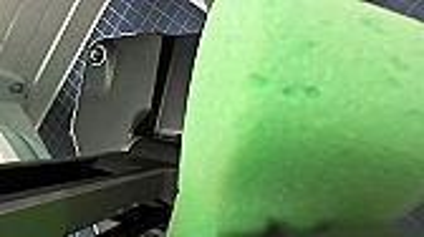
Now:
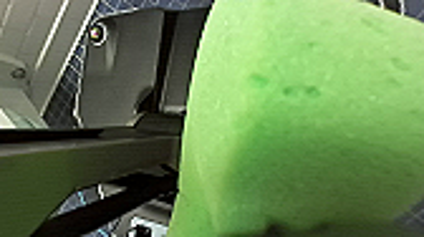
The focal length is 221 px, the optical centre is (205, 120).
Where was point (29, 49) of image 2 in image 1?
[28, 64]
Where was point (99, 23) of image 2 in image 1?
[99, 46]
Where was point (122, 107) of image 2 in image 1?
[117, 129]
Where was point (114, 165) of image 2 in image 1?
[105, 206]
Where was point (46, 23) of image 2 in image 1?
[47, 40]
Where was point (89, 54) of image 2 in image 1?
[88, 73]
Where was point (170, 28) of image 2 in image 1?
[168, 52]
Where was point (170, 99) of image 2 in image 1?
[165, 122]
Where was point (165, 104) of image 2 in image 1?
[160, 127]
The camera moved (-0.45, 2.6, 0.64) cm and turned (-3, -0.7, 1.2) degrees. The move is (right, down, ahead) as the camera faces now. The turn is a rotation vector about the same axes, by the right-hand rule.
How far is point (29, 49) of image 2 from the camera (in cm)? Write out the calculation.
Same point in image 1: (28, 64)
Lens distortion: small
Corrected for the turn = (28, 64) rotated by (3, 0.7, -1.2) degrees = (29, 56)
Disparity in y = 56 - 49 = 7 px, too small to triangulate
Depth by eye ≈ 86.9 cm
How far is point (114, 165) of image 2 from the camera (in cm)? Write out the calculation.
Same point in image 1: (105, 206)
Lens distortion: small
Corrected for the turn = (105, 206) rotated by (3, 0.7, -1.2) degrees = (112, 194)
Disparity in y = 194 - 165 = 29 px
Pixels from centre = 194 - 120 = 74 px
Depth = (focal length · move down - pixels from centre · move ahead) / disparity = (221 · 2.6 - 74 · 0.64) / 29 = (574.6 - 47.36) / 29 = 527.24 / 29 = 18.2 cm
